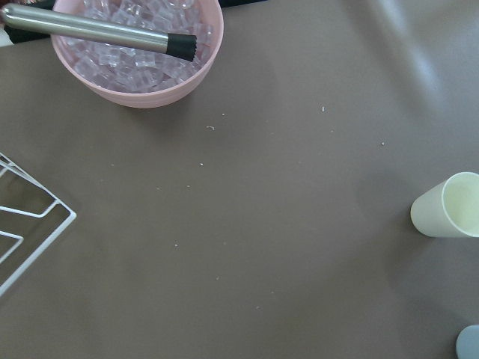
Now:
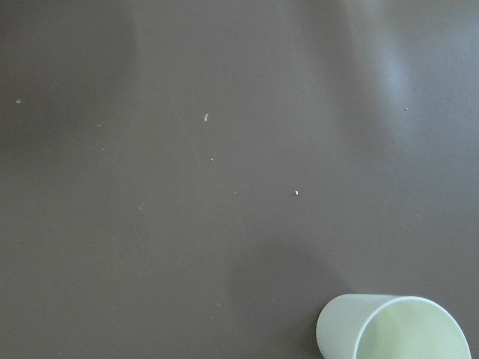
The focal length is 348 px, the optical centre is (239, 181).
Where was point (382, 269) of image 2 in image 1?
[440, 180]
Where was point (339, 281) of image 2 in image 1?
[417, 189]
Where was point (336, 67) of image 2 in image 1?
[389, 70]
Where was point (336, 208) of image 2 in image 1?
[407, 149]
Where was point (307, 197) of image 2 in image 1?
[389, 145]
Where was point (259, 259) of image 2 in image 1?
[370, 182]
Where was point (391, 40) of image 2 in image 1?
[418, 48]
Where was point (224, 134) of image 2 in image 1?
[335, 117]
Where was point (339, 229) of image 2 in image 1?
[411, 161]
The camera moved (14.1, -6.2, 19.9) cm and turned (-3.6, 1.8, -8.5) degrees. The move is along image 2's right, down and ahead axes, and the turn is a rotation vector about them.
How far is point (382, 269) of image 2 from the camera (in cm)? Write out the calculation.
Same point in image 1: (440, 180)
Lens distortion: small
Without the rotation = (440, 180) rotated by (3.6, -1.8, 8.5) degrees = (425, 187)
Parallax in y = 187 - 269 = -82 px
Pixels from centre = 187 - 181 = 6 px
Depth = (focal length × move down - pixels from centre × move ahead) / parallax = (348 × (-6.2) - 6 × 19.9) / (-82) = (-2157.6 - 119.4) / (-82) = -2277 / (-82) = 27.8 cm
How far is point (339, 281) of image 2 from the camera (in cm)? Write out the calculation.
Same point in image 1: (417, 189)
Lens distortion: small
Without the rotation = (417, 189) rotated by (3.6, -1.8, 8.5) degrees = (402, 192)
Parallax in y = 192 - 281 = -89 px
Pixels from centre = 192 - 181 = 11 px
Depth = (focal length × move down - pixels from centre × move ahead) / parallax = (348 × (-6.2) - 11 × 19.9) / (-89) = (-2157.6 - 218.9) / (-89) = -2376.5 / (-89) = 26.7 cm
